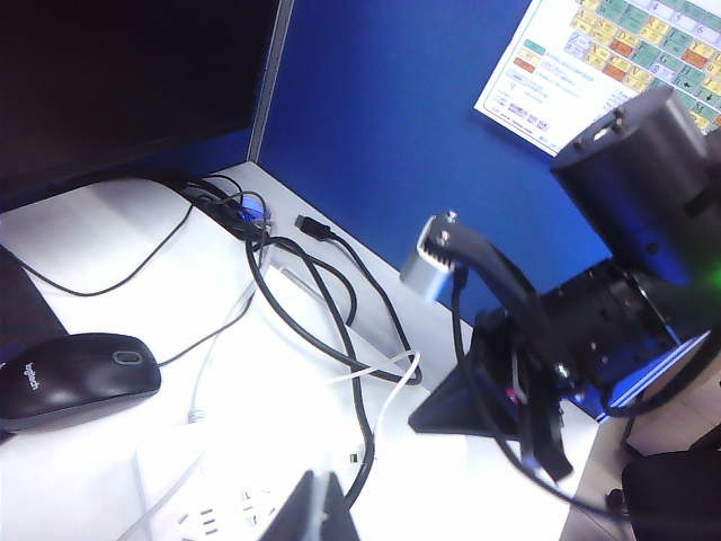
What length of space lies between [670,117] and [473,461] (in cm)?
39.2

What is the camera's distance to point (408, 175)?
1.999 feet

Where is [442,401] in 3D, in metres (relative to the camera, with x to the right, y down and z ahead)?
(0.044, 0.080, 0.314)

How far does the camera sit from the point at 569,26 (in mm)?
440

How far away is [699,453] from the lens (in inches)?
43.95

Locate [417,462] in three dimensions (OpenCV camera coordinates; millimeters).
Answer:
(40, 161, 432)

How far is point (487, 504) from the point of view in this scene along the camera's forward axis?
0.49 m

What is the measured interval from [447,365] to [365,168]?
0.26 metres

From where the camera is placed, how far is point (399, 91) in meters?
0.56

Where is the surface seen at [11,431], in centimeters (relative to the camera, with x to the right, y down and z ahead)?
(-23.5, 10.4, 33.5)

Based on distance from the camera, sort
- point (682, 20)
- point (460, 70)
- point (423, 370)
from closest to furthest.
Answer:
point (682, 20)
point (460, 70)
point (423, 370)

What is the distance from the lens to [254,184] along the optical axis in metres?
0.72

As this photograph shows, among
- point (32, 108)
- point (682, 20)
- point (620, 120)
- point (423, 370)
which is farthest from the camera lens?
point (423, 370)

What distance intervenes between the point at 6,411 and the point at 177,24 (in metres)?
0.27

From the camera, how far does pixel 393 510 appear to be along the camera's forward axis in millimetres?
396

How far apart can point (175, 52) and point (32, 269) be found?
0.758 feet

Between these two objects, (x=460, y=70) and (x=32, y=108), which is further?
(x=460, y=70)

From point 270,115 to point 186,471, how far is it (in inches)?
19.48

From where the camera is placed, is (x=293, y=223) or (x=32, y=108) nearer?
(x=32, y=108)

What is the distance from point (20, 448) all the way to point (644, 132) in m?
0.41

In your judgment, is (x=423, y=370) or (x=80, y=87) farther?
(x=423, y=370)

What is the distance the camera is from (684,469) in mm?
1089

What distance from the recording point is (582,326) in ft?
0.86
